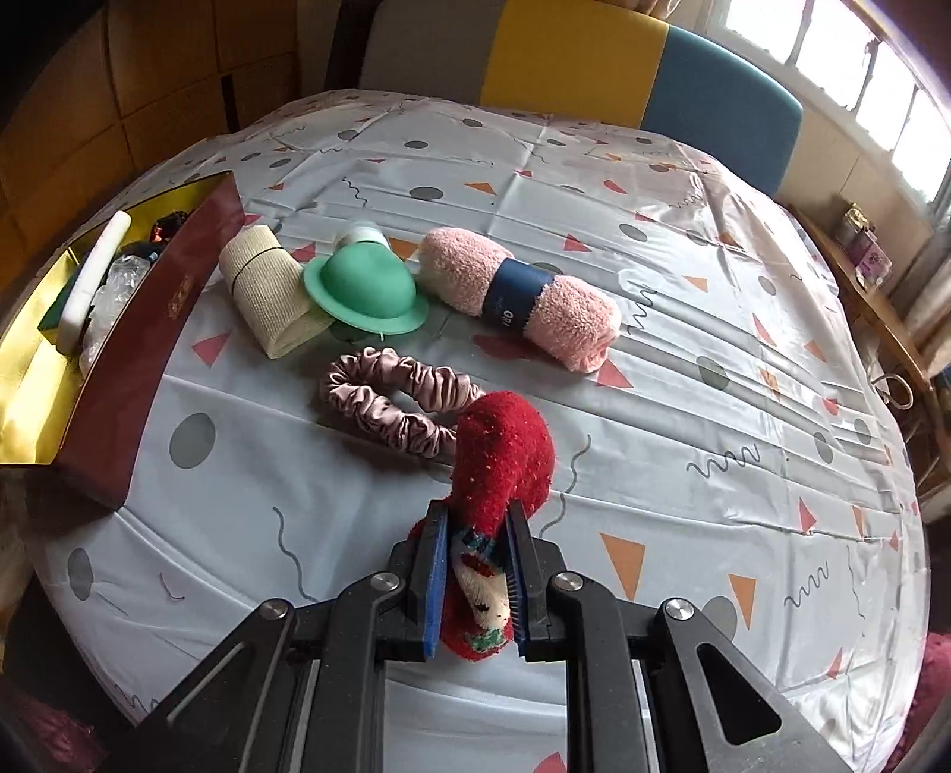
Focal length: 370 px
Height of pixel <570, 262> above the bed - 0.0 centimetres
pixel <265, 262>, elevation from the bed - 2.8 centimetres
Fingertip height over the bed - 2.5 centimetres
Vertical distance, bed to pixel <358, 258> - 3.5 centimetres
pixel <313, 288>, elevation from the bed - 3.3 centimetres
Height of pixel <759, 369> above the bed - 0.0 centimetres
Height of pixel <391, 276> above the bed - 2.8 centimetres
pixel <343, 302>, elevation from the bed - 2.7 centimetres
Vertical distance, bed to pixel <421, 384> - 1.8 centimetres
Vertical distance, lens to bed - 15.4 centimetres
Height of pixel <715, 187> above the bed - 5.1 centimetres
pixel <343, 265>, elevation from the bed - 3.5 centimetres
